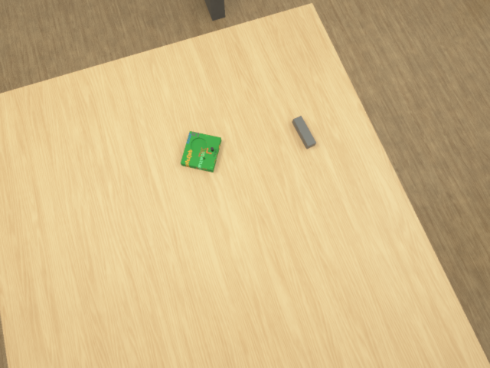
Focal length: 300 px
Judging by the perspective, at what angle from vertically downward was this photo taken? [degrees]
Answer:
about 14 deg
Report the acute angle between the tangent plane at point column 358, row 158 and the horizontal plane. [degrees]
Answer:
about 0 deg
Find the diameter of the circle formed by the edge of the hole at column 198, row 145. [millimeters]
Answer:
about 29 millimeters
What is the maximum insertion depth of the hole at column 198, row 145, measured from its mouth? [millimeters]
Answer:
about 3 millimeters
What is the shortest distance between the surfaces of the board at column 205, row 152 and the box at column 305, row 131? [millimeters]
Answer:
about 136 millimeters
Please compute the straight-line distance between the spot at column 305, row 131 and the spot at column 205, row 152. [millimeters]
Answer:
about 184 millimeters
